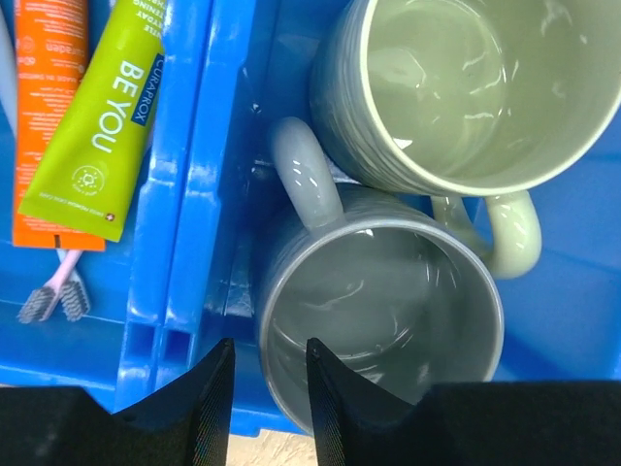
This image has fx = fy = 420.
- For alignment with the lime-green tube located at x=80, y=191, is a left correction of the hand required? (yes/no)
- Yes
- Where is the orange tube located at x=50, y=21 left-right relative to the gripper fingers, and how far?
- 4 in left
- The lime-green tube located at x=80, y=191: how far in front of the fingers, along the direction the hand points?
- 3 in
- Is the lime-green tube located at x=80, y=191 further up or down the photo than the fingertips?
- Up
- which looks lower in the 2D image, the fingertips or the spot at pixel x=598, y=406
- The spot at pixel x=598, y=406
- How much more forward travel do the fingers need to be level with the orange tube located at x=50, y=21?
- 5 in
